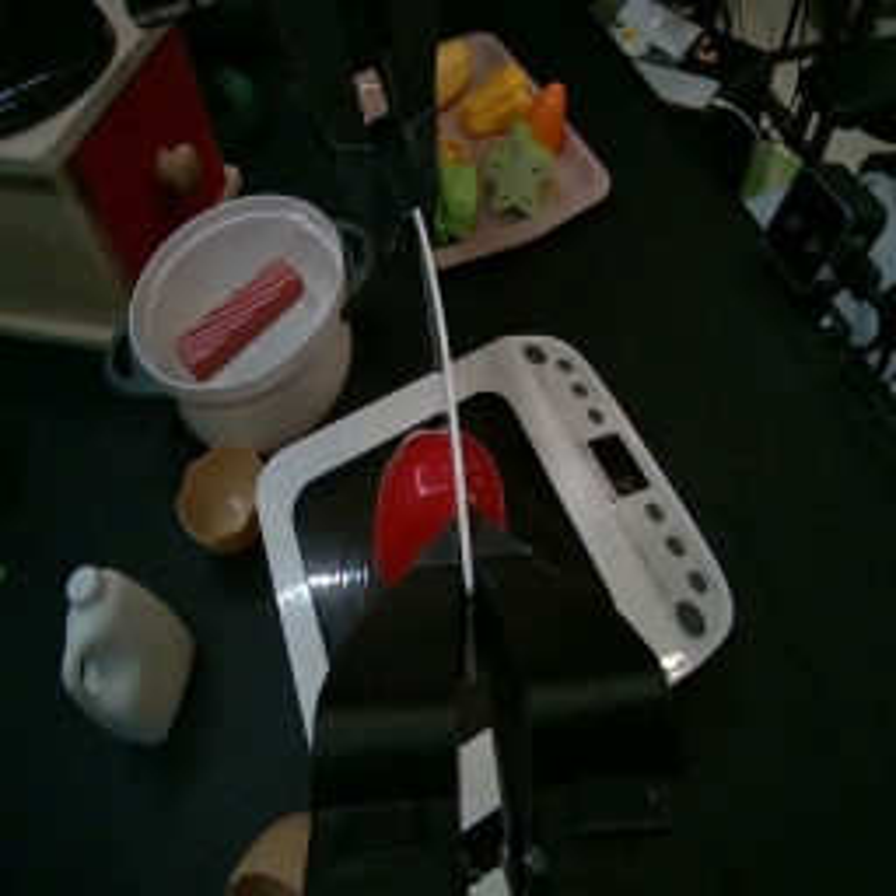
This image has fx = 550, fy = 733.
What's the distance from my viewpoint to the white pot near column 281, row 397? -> About 25.2 cm
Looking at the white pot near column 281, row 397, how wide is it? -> About 11.2 cm
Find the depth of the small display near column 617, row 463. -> About 23.3 cm
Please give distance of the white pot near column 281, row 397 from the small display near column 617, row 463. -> About 15.1 cm
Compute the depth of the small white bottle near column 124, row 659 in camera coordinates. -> About 19.5 cm
